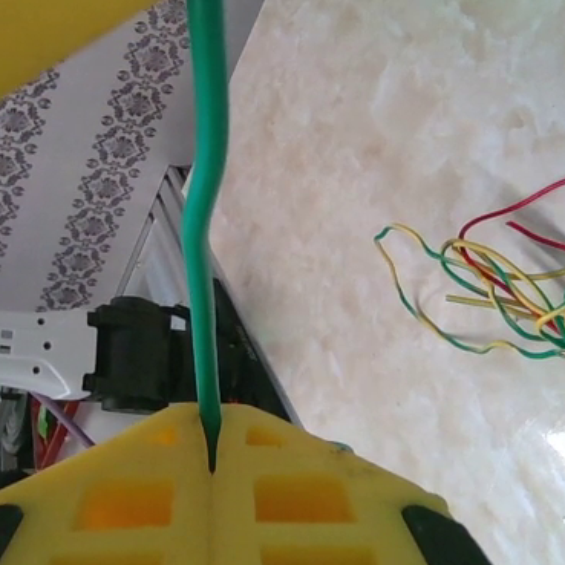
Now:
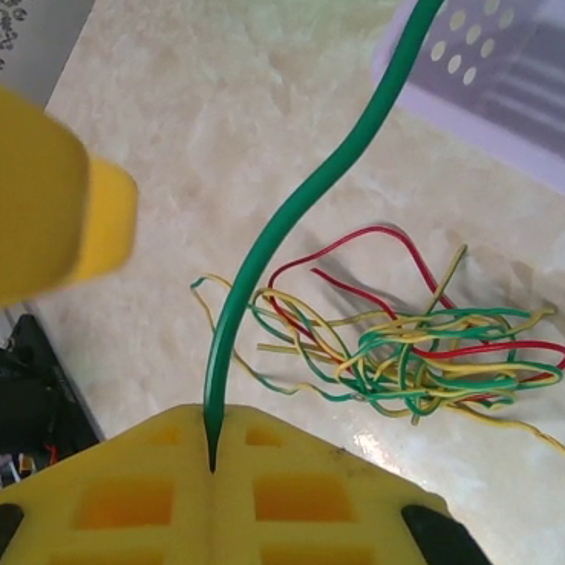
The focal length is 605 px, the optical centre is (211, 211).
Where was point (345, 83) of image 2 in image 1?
[549, 20]
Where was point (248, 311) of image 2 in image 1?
[436, 262]
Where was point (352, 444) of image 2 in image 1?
[556, 410]
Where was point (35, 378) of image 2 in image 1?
[220, 336]
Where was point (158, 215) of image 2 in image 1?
[340, 176]
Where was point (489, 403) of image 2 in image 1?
out of view
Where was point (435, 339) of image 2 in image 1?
out of view
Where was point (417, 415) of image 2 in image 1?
out of view
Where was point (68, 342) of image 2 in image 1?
[250, 303]
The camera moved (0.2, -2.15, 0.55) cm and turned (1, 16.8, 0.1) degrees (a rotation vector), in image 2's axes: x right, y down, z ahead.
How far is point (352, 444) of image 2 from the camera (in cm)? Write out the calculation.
Same point in image 1: (556, 410)
Lens distortion: small
Corrected for the turn = (556, 410) rotated by (-1, -16.8, -0.1) degrees = (351, 399)
Parallax in y = 399 - 444 = -45 px
Pixels from centre = 399 - 211 = 188 px
Depth = (focal length · move down - pixels from centre · move ahead) / parallax = (605 · (-2.15) - 188 · 0.55) / (-45) = (-1300.75 - 103.4) / (-45) = -1404.15 / (-45) = 31.2 cm
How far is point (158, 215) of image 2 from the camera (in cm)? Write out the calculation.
Same point in image 1: (340, 176)
Lens distortion: small
Corrected for the turn = (340, 176) rotated by (-1, -16.8, -0.1) degrees = (160, 187)
Parallax in y = 187 - 215 = -28 px
Pixels from centre = 187 - 211 = -24 px
Depth = (focal length · move down - pixels from centre · move ahead) / parallax = (605 · (-2.15) - (-24) · 0.55) / (-28) = (-1300.75 - (-13.2)) / (-28) = -1287.55 / (-28) = 46.0 cm
